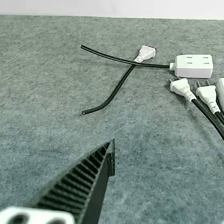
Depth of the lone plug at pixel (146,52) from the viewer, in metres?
0.336 m
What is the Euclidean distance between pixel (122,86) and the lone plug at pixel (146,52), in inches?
2.8 in
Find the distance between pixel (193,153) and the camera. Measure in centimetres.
24.2 cm
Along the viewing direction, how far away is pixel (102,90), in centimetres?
30.7 cm
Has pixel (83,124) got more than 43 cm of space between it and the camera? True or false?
false
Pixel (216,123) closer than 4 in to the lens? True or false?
false
